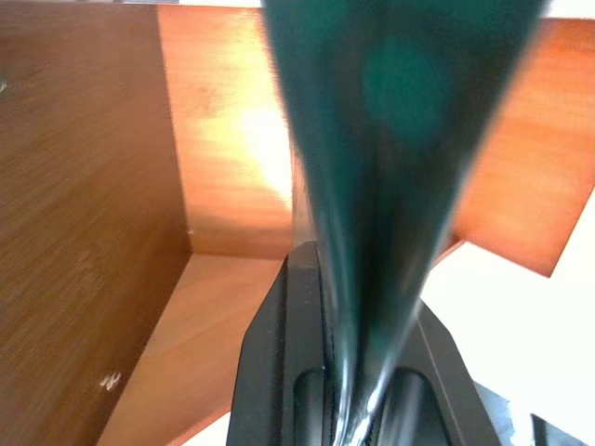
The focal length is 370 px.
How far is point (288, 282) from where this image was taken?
0.08 metres

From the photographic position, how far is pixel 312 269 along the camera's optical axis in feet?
0.26

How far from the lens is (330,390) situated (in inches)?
2.58

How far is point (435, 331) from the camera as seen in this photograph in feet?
0.23

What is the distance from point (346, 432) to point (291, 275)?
0.03 m

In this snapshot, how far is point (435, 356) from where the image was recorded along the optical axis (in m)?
0.07

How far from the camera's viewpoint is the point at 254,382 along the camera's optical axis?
60 mm

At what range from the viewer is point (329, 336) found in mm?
67

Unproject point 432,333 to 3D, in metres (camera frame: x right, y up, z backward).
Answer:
(0.026, -0.021, -0.071)

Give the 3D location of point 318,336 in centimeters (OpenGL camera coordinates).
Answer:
(0.4, -2.0, -6.6)

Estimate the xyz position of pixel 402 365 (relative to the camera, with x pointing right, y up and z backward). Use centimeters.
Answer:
(1.8, -2.5, -6.4)

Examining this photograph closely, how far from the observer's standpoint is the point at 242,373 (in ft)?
0.20

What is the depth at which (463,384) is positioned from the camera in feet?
0.20
